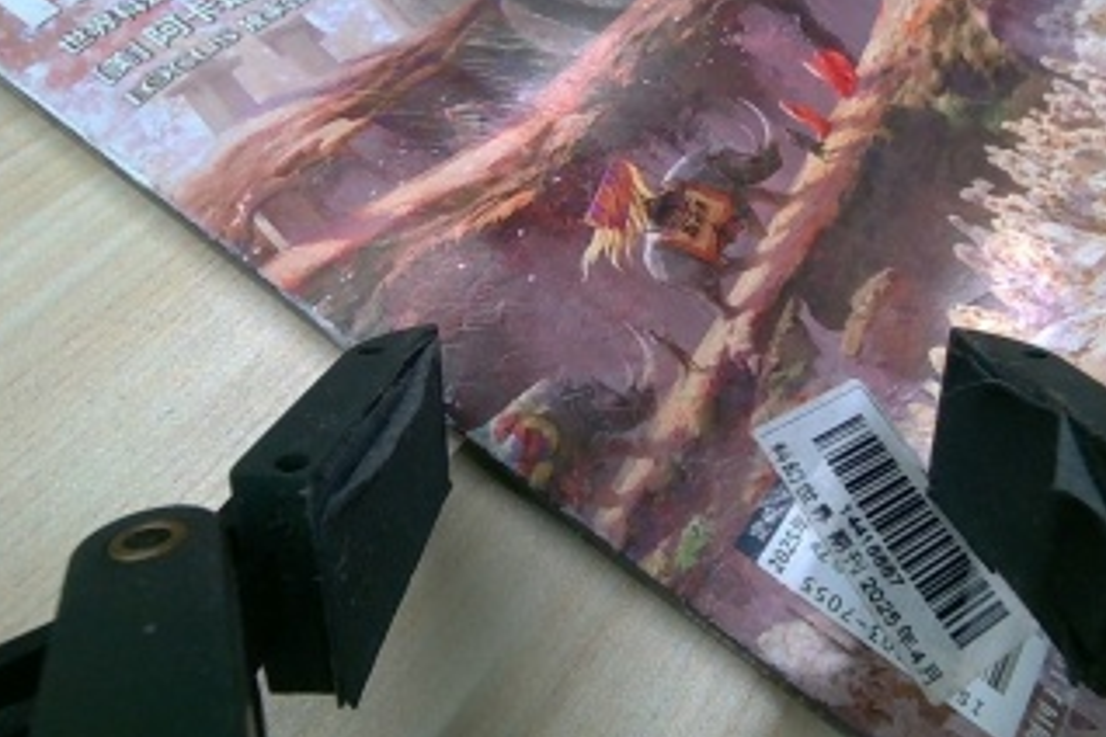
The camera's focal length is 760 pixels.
What's the spatial distance between the cover near 686,158 and the barcode sticker near 954,620?
[A] 8.0 centimetres [B] 4.2 centimetres
Answer: [A] 8.0 centimetres
Of the cover and the barcode sticker near 954,620, which has the smaller depth?
[A] the barcode sticker [B] the cover
Answer: [A] the barcode sticker
What is the maximum extent of the barcode sticker near 954,620?
[A] 4.0 centimetres [B] 2.2 centimetres [C] 1.2 centimetres
Answer: [A] 4.0 centimetres
